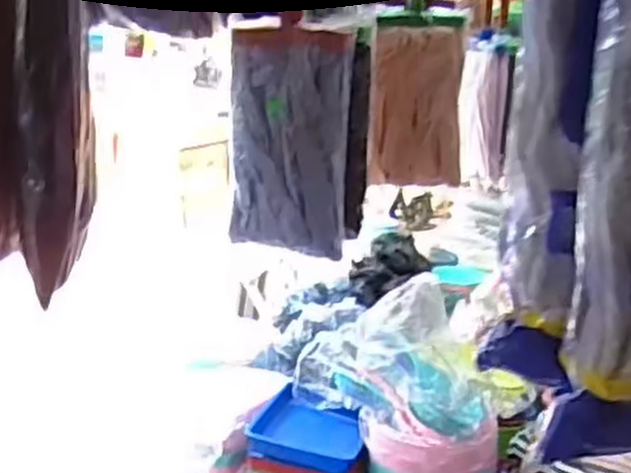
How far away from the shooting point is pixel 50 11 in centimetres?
54.7

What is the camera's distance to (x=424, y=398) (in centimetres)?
174.7

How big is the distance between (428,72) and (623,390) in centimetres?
88.9

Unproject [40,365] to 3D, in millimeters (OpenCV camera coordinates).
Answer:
(-907, 427, 2618)

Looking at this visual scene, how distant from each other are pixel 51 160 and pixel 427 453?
129.7 centimetres

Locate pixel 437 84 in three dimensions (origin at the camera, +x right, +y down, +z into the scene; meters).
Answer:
(0.191, -0.239, 1.266)

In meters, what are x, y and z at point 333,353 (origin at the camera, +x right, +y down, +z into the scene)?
(0.044, 0.283, 1.939)

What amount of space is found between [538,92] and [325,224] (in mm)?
506

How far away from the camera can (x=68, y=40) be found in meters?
0.558

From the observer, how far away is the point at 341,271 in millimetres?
2979

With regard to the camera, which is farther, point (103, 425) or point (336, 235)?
point (103, 425)

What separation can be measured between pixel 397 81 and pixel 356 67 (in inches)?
12.69

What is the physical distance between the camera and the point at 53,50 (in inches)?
21.74

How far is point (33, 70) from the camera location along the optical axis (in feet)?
1.803

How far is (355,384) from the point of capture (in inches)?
73.35

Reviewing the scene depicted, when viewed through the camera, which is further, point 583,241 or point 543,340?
point 543,340

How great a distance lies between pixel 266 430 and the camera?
1897 mm

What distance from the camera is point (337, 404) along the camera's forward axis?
1922 millimetres

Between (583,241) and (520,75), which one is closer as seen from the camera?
(583,241)

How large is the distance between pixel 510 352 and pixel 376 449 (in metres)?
1.333

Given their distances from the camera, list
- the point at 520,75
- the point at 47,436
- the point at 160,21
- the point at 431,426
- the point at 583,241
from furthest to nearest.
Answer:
the point at 47,436 > the point at 431,426 > the point at 160,21 > the point at 520,75 > the point at 583,241

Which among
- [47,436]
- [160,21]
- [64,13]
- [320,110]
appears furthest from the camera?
[47,436]

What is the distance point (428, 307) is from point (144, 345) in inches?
54.56
